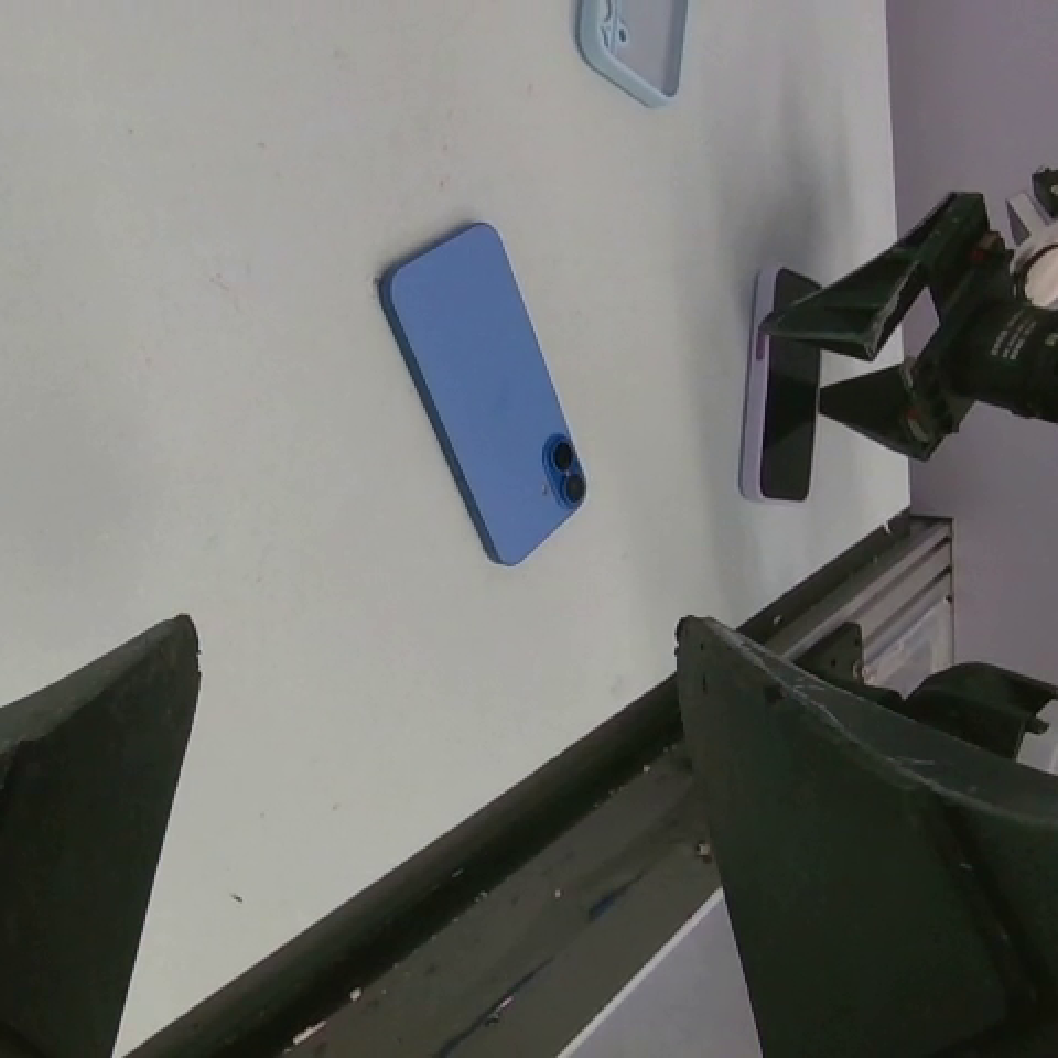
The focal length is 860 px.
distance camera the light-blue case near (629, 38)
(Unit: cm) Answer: Looks like 43.7 cm.
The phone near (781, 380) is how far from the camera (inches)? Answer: About 21.8 in.
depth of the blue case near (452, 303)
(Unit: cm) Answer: The blue case near (452, 303) sits about 37.0 cm away.
